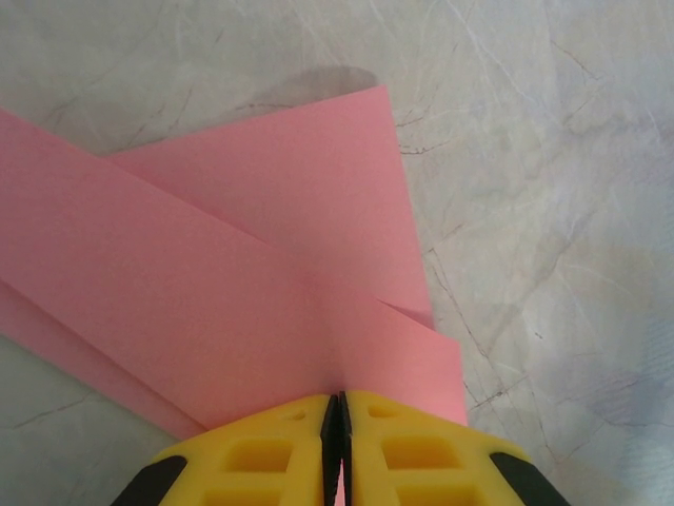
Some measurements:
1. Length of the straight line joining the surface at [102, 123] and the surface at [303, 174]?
3.4 centimetres
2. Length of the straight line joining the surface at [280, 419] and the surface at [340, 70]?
6.6 centimetres
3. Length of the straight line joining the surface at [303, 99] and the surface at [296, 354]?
4.9 centimetres
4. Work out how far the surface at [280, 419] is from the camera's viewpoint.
Roughly 7.5 centimetres.
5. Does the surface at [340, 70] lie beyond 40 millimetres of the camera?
Yes
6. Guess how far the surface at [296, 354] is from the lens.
Depth: 8.2 centimetres.
